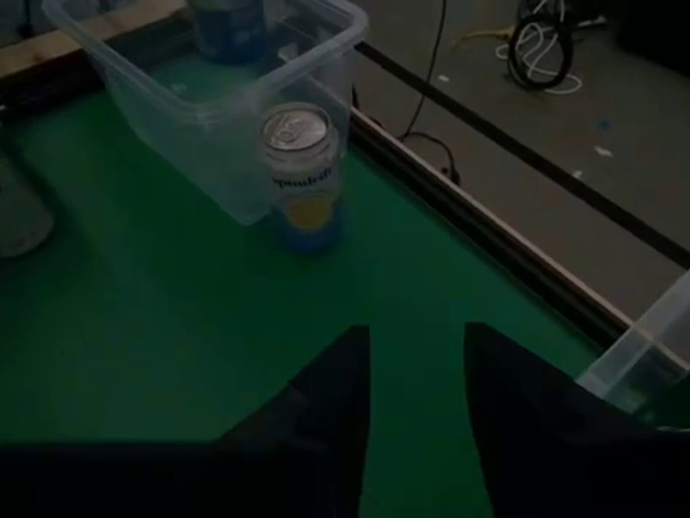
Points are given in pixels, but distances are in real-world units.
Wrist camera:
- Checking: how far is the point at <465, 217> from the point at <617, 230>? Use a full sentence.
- distance from the point at <465, 217> to the point at <617, 230> is roughly 52.7 in
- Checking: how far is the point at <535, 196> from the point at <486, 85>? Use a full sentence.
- distance from the point at <535, 196> to the point at <486, 85> is roughly 25.9 in
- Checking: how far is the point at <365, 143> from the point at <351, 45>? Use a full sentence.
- distance from the point at <365, 143> to the point at <351, 45> is roughly 5.6 in
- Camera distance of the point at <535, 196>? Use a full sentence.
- The point at <535, 196> sits 64.1 in from the camera.
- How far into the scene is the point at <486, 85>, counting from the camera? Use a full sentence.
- The distance between the camera and the point at <486, 85> comes out to 79.3 in.
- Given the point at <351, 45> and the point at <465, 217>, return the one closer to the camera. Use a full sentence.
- Weighing the point at <351, 45> against the point at <465, 217> for camera distance, the nearer is the point at <351, 45>.
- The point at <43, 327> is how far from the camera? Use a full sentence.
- The point at <43, 327> sits 15.7 in from the camera.
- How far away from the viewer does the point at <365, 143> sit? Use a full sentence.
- From the lens, the point at <365, 143> is about 20.1 in away.
